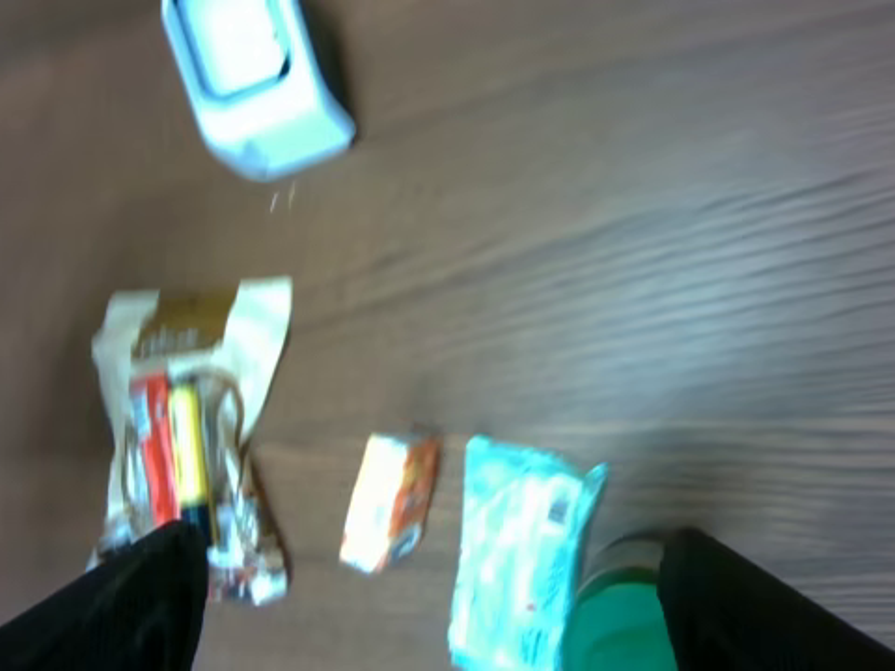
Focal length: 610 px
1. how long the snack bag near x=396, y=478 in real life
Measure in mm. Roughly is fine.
It measures roughly 76 mm.
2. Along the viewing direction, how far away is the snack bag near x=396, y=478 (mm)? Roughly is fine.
The camera is 334 mm from the snack bag near x=396, y=478.
